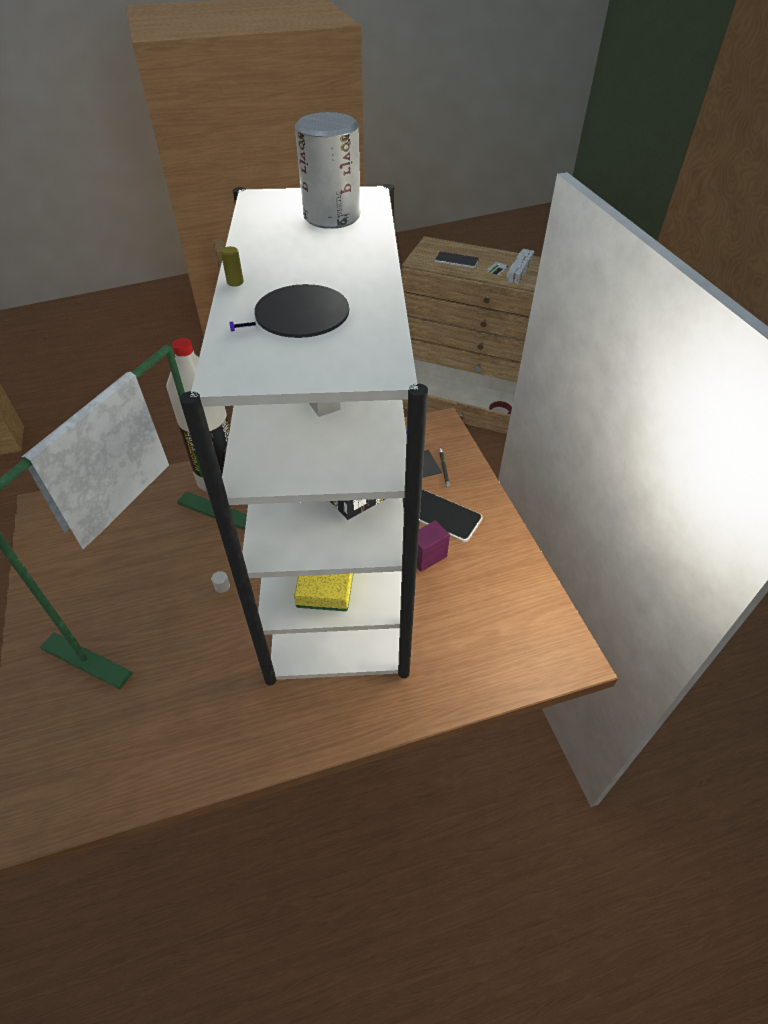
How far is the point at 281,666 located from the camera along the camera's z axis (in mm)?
976

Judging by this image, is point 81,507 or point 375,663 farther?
point 375,663

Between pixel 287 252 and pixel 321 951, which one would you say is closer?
pixel 287 252

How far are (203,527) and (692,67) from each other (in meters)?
3.253

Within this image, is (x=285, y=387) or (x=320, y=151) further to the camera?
(x=320, y=151)

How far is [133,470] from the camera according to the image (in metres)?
0.932

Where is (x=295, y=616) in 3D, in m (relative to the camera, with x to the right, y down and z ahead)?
(-0.124, 0.146, 0.881)

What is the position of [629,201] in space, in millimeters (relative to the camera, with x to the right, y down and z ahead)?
(1370, -1733, 3518)

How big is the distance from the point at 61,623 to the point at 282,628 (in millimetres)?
325

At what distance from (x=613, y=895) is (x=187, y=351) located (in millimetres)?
1470

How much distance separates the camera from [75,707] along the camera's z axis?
94.3cm

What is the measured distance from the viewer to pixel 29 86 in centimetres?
256.0

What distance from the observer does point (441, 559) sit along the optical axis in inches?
44.29

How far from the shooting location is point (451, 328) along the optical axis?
247.1 centimetres

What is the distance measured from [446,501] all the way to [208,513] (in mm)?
452

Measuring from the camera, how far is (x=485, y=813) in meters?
1.550

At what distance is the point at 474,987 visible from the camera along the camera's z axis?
1.322 meters
